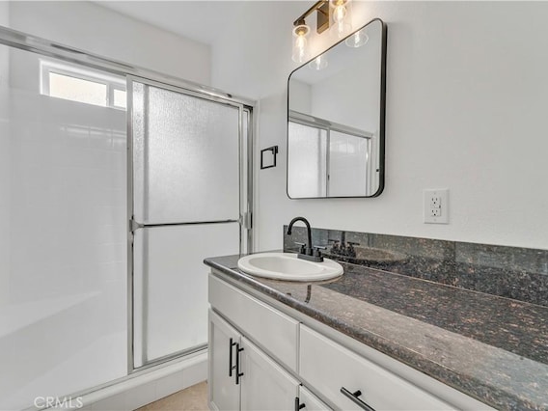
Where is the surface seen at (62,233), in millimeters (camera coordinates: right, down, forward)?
(-1438, 193, 1719)

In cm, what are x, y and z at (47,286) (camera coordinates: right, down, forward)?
(-151, 54, 169)

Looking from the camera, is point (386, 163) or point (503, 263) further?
point (386, 163)

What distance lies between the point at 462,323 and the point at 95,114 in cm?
242

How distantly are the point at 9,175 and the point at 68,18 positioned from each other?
1290 mm

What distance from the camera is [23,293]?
160cm

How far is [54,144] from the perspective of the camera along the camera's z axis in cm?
175

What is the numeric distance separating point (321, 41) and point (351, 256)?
1166 millimetres

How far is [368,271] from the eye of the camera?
114 cm

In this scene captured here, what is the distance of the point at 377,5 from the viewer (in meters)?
1.21

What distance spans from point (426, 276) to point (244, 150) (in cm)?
145

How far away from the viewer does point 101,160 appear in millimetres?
1936

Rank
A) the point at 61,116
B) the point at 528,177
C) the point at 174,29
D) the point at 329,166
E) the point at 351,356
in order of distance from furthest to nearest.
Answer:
the point at 174,29
the point at 61,116
the point at 329,166
the point at 528,177
the point at 351,356

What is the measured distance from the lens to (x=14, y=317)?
5.04ft

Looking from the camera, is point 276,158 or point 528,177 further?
point 276,158

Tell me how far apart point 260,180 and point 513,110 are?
1405 mm

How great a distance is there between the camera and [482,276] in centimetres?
89

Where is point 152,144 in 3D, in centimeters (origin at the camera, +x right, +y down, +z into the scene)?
(-76, -38, 161)

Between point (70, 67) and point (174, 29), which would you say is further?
point (174, 29)

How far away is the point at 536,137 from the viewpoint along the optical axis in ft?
2.63

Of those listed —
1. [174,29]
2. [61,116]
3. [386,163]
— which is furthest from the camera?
[174,29]

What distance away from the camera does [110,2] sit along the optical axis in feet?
6.59

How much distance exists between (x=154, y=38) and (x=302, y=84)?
164 centimetres
